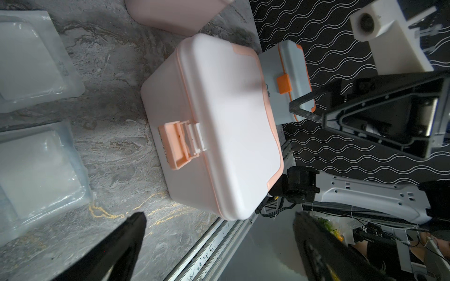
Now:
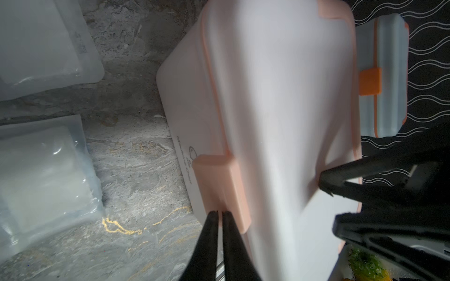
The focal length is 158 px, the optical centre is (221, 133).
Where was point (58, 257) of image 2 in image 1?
[51, 241]
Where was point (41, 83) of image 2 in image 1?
[33, 99]
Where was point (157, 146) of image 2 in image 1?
[131, 144]
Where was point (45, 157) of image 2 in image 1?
[38, 155]
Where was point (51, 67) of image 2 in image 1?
[41, 86]
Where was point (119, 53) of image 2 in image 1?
[94, 75]
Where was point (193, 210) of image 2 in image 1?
[167, 194]
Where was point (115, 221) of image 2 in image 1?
[100, 207]
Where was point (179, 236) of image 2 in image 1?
[157, 219]
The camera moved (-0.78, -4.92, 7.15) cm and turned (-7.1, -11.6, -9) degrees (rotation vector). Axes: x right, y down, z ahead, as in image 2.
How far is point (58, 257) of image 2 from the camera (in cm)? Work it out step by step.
In image 1: (51, 241)
Lens distortion: small, but non-square pixels can throw off triangulation
Depth ~ 14.5 cm
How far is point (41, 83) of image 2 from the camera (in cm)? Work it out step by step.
In image 1: (33, 99)
Lens distortion: small
With the camera's turn undone = (33, 99) rotated by (7.1, 11.6, 9) degrees = (98, 63)
Shift in x = 98 - 41 = 57 px
Pixels from centre = 98 - 221 = -123 px
Depth = (focal length * move right - pixels from centre * move ahead) / shift = (158 * (-0.78) - (-123) * 7.15) / 57 = (-123.24 - (-879.45)) / 57 = 756.21 / 57 = 13.3 cm
